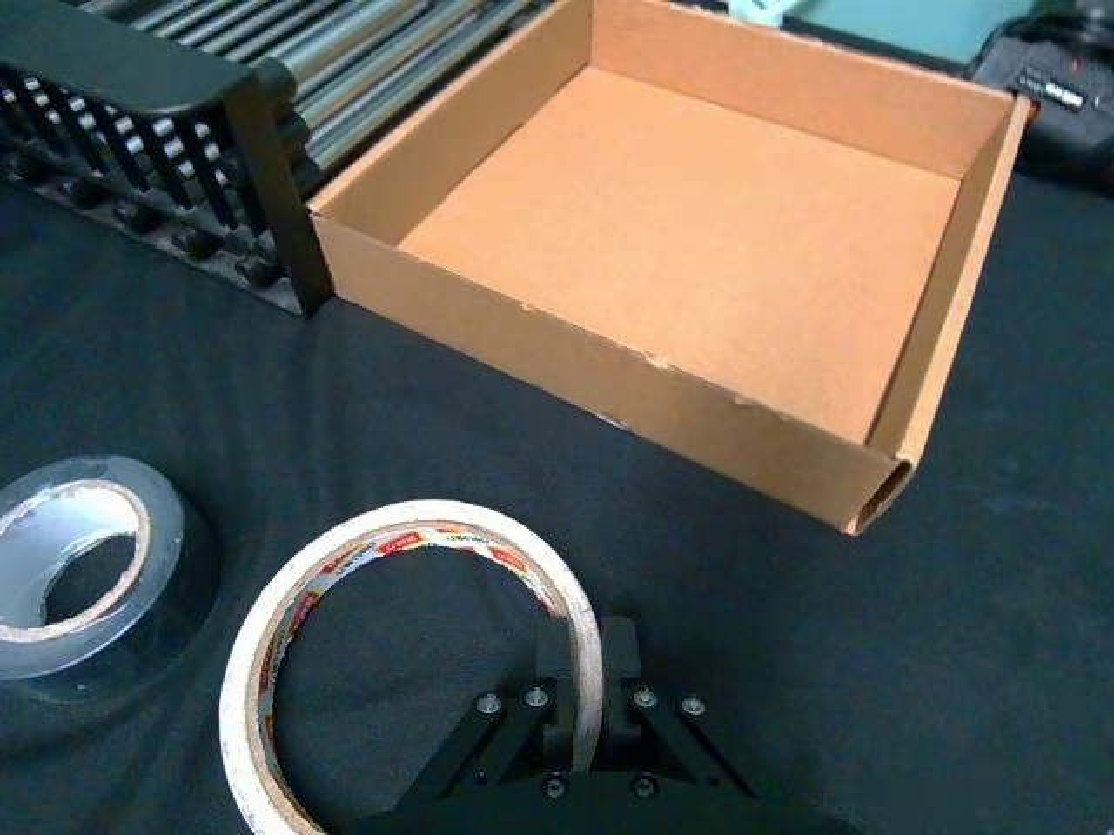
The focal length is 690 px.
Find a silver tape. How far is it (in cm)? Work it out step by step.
Pixel: (79, 503)
Opposite edges: (108, 456), (108, 694)
Apparent size = 694 - 456 = 238 px
Actual size ≈ 6.1 cm
Depth = focal length * actual size / apparent size = 690 * 6.1 / 238 = 17.7 cm
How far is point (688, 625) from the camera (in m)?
0.184
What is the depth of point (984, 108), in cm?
27.5
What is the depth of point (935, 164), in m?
0.299
